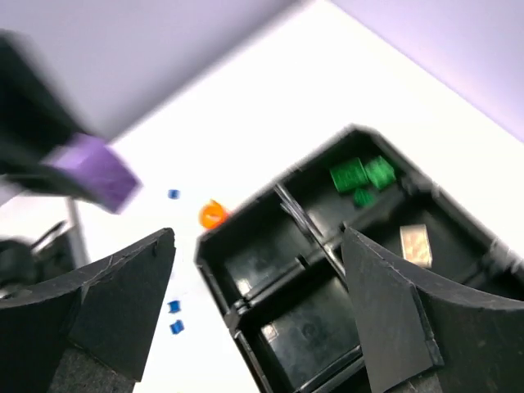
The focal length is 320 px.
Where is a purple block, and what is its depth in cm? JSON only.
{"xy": [84, 159], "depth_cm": 22.7}
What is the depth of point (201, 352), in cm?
47.7
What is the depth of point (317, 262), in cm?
39.4
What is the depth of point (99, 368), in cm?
8.5
